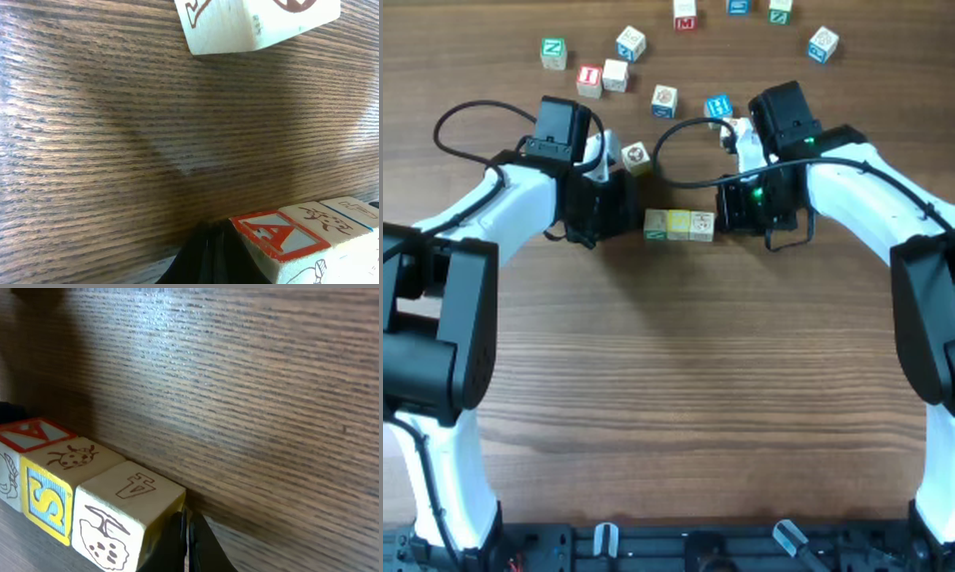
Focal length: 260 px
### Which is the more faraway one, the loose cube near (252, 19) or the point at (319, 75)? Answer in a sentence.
It's the point at (319, 75).

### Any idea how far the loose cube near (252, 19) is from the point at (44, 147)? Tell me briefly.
Somewhere around 5.8 cm.

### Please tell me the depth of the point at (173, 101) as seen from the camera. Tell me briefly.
Approximately 7.9 cm.

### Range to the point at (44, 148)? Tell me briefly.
Maybe 6.7 cm.

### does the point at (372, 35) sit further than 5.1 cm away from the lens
yes

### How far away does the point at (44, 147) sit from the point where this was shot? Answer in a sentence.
The camera is 6.7 cm from the point at (44, 147).

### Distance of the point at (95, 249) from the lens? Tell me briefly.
Approximately 8.0 cm.

